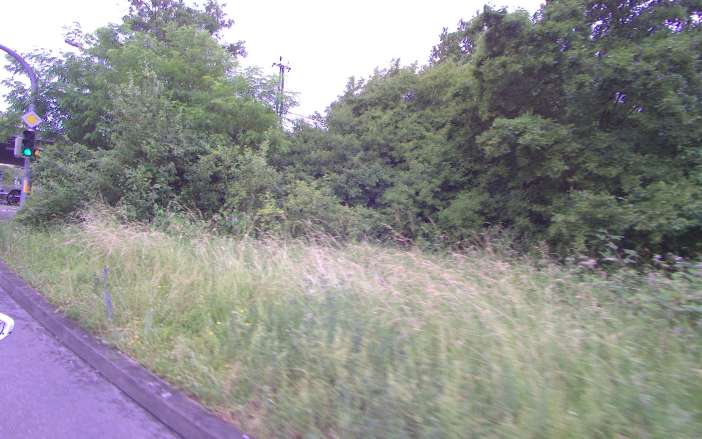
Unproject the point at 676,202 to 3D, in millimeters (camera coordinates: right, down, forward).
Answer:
(5737, -455, 6384)

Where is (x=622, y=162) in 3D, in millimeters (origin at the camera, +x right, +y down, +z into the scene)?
(5606, -1329, 7479)

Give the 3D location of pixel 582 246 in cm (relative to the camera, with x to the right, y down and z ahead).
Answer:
(419, 30, 657)

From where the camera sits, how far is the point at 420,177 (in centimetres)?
1008

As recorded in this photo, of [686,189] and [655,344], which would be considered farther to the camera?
[686,189]

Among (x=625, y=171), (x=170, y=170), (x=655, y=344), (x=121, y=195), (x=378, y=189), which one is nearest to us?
(x=655, y=344)

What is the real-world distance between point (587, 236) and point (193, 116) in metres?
9.90

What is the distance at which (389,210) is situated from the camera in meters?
9.83

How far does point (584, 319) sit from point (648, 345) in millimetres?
684

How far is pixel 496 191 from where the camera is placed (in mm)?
10076

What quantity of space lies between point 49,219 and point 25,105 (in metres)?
6.95

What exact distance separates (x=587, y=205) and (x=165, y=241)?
301 inches

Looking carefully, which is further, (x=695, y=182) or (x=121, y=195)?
(x=121, y=195)

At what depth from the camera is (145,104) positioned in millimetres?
8952

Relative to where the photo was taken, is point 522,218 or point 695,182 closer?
point 695,182

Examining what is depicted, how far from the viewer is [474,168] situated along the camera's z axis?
10.5 meters

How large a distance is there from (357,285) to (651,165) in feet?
23.2

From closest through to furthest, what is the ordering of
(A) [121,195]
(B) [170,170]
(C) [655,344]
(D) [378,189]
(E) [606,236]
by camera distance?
(C) [655,344]
(E) [606,236]
(A) [121,195]
(B) [170,170]
(D) [378,189]

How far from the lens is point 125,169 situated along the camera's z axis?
8729 mm

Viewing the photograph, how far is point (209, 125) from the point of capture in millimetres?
10259

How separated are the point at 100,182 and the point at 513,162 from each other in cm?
966

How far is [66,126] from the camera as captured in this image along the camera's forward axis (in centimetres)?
1420

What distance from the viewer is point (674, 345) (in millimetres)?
3415
